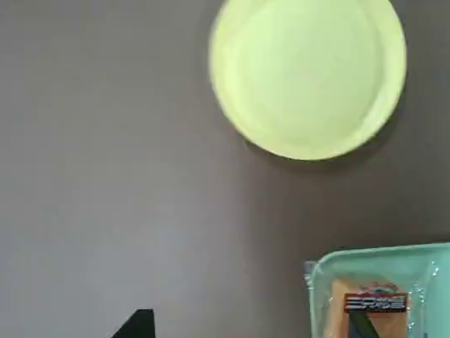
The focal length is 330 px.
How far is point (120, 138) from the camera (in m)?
0.331
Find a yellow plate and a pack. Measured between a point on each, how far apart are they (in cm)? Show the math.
Yellow plate: at (307, 76), depth ≈ 32.9 cm
Pack: at (390, 327), depth ≈ 31.4 cm
Offset across the image ≈ 25.8 cm
Depth offset = 32.9 - 31.4 = 1.5 cm
Total distance = √(offset across the image² + depth offset²) = √(25.8² + 1.5²) = 25.8 cm
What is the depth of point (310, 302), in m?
0.353
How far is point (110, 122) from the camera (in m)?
0.329
